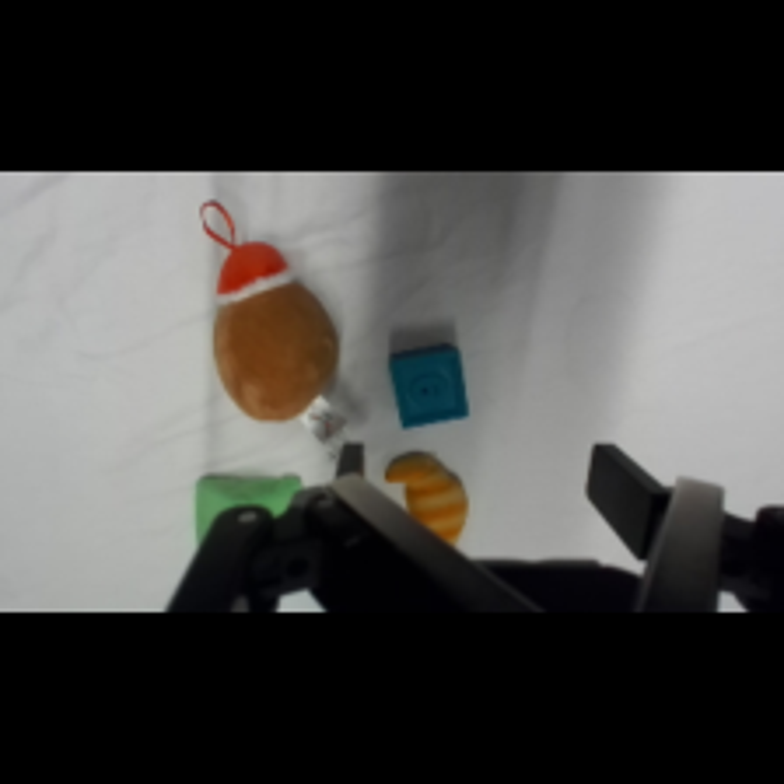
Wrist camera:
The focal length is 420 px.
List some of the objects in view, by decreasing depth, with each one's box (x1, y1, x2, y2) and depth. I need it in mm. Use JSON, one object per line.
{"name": "orange striped croissant toy", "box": [385, 455, 469, 546], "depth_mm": 386}
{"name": "green block", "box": [196, 476, 301, 542], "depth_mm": 378}
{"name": "blue cube block", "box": [388, 346, 469, 427], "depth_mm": 334}
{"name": "brown plush toy", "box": [203, 203, 340, 420], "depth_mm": 291}

